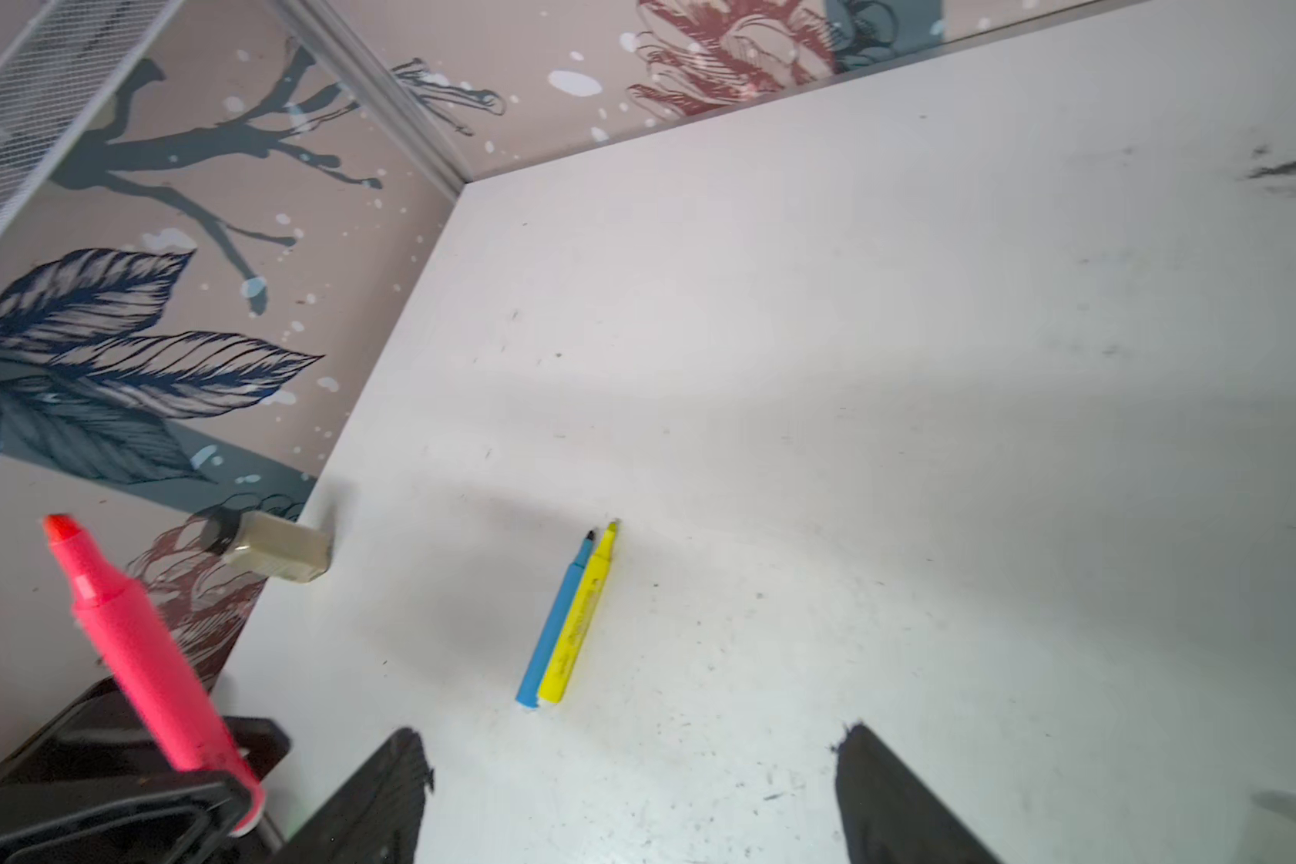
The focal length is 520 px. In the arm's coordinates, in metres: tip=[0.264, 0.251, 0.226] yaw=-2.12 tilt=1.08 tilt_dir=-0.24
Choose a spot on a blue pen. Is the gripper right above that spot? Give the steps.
Blue pen: at (579, 563)
Spot straight below the gripper: (841, 768)
Error right in the picture ≈ -0.153 m
Error up in the picture ≈ 0.122 m
Picture right, in the arm's axes = (cos(yaw), sin(yaw)) = (cos(-2.12), sin(-2.12)) = (-0.522, -0.853)
Picture up, in the arm's axes = (-sin(yaw), cos(yaw)) = (0.853, -0.522)
Move = error right × picture right + error up × picture up = -0.153 × (-0.522, -0.853) + 0.122 × (0.853, -0.522) = (0.184, 0.067) m
Goal = tip + move = (0.264, 0.251) + (0.184, 0.067) = (0.448, 0.318) m
Distance to move = √(0.184² + 0.067²) = 0.196 m
Lined up (within 0.02 m)? 0.196 ≥ 0.02, so no
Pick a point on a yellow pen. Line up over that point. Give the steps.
Yellow pen: at (579, 618)
Spot straight below the gripper: (841, 768)
Error right in the picture ≈ -0.152 m
Error up in the picture ≈ 0.086 m
Picture right, in the arm's axes = (cos(yaw), sin(yaw)) = (cos(-2.12), sin(-2.12)) = (-0.522, -0.853)
Picture up, in the arm's axes = (-sin(yaw), cos(yaw)) = (0.853, -0.522)
Move = error right × picture right + error up × picture up = -0.152 × (-0.522, -0.853) + 0.086 × (0.853, -0.522) = (0.153, 0.085) m
Goal = tip + move = (0.264, 0.251) + (0.153, 0.085) = (0.417, 0.336) m
Distance to move = √(0.153² + 0.085²) = 0.175 m
Lined up before the move (within 0.02 m)? 0.175 ≥ 0.02, so no
